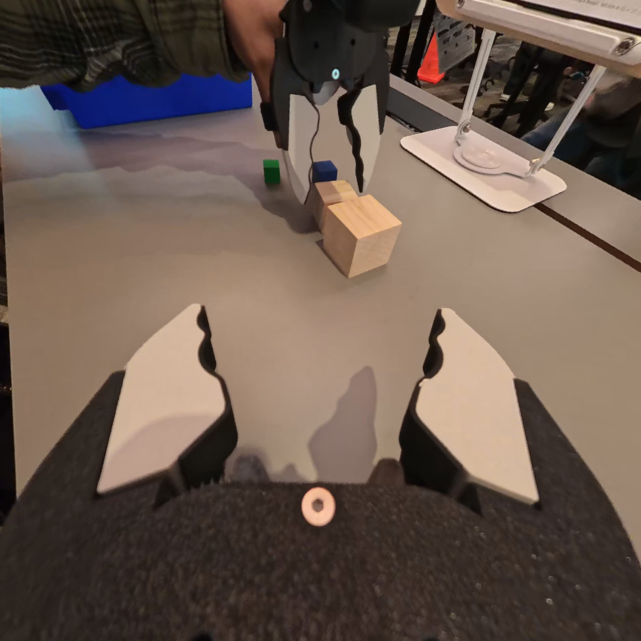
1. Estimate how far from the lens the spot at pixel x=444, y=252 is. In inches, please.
12.0 inches
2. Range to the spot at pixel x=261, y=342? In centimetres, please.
22.4 centimetres
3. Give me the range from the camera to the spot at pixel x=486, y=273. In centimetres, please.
29.1 centimetres
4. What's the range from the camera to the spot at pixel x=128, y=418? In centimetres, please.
6.8 centimetres
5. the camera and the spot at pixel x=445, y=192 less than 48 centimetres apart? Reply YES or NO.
YES
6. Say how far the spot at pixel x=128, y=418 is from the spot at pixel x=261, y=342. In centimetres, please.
15.6 centimetres
